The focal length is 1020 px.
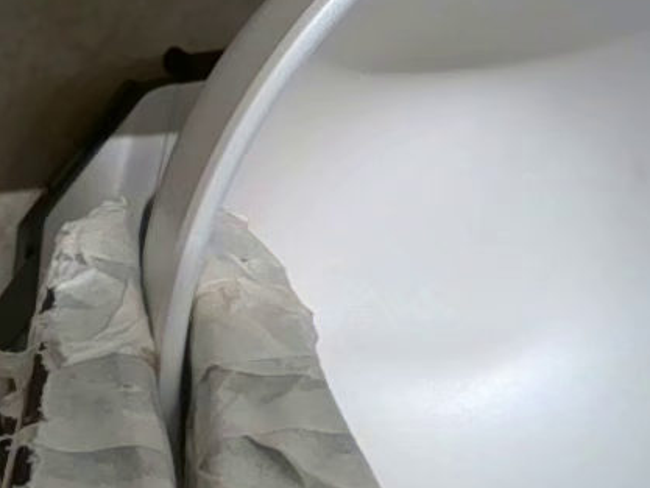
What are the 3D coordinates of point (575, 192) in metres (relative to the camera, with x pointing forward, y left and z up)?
(0.150, -0.032, 0.007)

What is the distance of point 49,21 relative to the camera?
1.036m

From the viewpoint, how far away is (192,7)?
3.579ft

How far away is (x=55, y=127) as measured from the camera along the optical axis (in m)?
1.060

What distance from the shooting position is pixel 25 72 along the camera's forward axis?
1.037 metres

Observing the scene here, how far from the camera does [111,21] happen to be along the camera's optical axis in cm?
106.1

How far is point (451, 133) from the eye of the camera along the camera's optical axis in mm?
144

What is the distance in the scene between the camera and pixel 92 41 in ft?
3.471

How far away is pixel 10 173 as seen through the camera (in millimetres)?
1051

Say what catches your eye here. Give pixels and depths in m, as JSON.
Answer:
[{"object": "dish", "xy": [633, 276], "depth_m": 0.153}]
